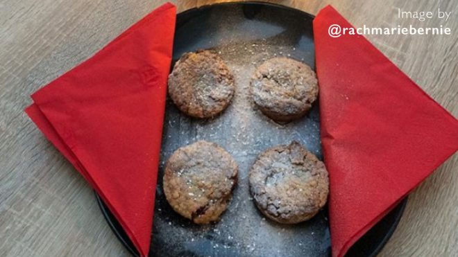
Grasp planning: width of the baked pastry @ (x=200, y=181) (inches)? 2.8 inches
